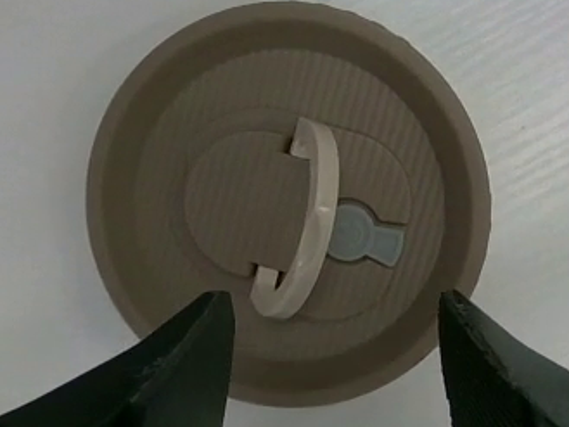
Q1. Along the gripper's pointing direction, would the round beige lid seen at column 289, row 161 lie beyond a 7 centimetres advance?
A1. no

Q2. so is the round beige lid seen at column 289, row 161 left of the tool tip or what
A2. yes

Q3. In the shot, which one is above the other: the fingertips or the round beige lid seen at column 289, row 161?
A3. the round beige lid seen at column 289, row 161

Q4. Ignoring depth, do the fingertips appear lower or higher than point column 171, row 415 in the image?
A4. higher

